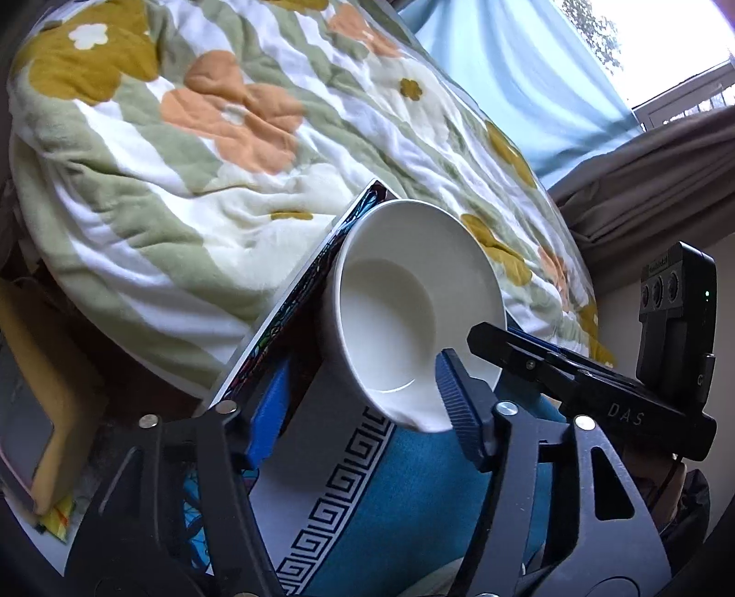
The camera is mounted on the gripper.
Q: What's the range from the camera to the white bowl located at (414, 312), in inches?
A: I'd estimate 6.5 in.
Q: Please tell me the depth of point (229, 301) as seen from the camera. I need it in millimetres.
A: Depth: 274 mm.
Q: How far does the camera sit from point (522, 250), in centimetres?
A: Roughly 64.9 cm from the viewpoint.
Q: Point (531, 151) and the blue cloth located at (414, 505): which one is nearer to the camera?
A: Closer: the blue cloth located at (414, 505)
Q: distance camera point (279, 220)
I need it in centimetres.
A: Roughly 33.6 cm.
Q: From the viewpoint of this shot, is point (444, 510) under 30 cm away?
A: Yep
